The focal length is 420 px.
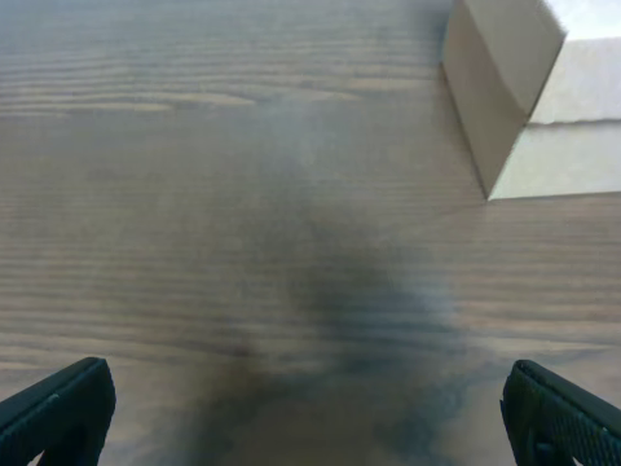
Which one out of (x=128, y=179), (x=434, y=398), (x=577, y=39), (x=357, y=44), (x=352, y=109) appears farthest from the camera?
(x=357, y=44)

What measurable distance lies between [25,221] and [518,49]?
280 millimetres

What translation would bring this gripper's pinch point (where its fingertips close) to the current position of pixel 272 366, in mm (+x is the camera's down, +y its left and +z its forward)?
(28, 15, 99)

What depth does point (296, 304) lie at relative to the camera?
0.688 ft

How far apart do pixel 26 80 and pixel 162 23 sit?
117 mm

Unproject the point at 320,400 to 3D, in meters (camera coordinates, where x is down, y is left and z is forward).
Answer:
(0.074, -0.004, 0.185)

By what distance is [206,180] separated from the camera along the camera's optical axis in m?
0.256

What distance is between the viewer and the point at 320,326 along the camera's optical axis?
20.3cm

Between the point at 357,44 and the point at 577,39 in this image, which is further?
the point at 357,44

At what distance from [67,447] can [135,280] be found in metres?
0.148

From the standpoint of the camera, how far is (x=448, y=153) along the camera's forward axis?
25.9 centimetres

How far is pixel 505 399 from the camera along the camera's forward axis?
0.097 metres

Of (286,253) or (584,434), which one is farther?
(286,253)

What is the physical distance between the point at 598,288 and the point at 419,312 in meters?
0.090

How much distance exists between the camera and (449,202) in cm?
23.9

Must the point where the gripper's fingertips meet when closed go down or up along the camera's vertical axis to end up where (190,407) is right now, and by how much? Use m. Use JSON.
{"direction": "down", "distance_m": 0.044}

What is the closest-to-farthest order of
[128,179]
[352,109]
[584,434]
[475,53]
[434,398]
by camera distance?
1. [584,434]
2. [434,398]
3. [475,53]
4. [128,179]
5. [352,109]

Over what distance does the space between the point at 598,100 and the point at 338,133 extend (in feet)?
0.461

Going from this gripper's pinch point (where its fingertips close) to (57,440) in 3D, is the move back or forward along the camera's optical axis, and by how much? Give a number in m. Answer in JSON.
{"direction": "back", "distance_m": 0.018}

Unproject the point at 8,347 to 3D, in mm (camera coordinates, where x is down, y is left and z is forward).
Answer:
(57, 150, 204)

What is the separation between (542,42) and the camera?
0.168 metres

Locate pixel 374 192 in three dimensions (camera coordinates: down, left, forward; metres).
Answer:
(-0.024, -0.037, 0.245)

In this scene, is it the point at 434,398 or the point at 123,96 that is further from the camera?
the point at 123,96

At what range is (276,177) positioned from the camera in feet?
0.837

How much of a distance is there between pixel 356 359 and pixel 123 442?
10.8 centimetres

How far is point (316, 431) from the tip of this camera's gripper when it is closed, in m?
0.097

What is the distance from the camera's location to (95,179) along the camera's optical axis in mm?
261
